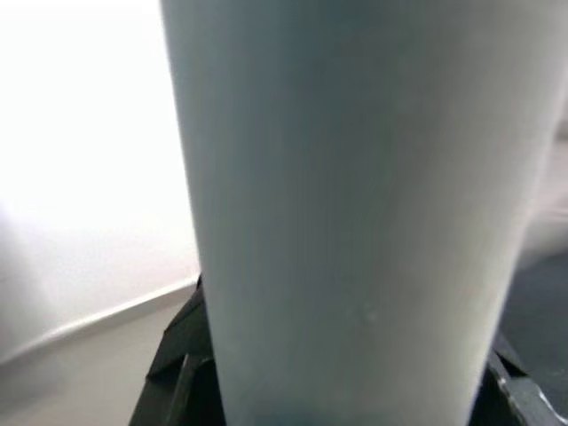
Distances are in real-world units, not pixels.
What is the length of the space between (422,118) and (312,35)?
0.015 m

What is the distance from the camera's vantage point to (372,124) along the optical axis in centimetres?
4.0

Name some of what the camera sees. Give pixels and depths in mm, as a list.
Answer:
- leg [355,222]: 45 mm

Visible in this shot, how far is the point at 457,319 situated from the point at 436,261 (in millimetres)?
13

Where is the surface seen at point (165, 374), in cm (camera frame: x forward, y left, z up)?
(6.3, 2.0, -2.8)

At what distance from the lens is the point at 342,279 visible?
0.159 feet

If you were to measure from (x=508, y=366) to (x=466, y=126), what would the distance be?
0.051m

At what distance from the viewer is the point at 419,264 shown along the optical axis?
48 mm

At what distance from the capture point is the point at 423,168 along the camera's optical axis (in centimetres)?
4.2

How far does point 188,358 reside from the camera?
0.207 ft

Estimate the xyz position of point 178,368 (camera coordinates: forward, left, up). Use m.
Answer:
(0.064, 0.018, -0.028)

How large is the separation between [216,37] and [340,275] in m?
0.033

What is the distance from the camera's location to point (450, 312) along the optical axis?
53 millimetres

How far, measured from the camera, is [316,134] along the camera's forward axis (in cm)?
4.1

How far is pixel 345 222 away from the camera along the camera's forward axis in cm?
4.5
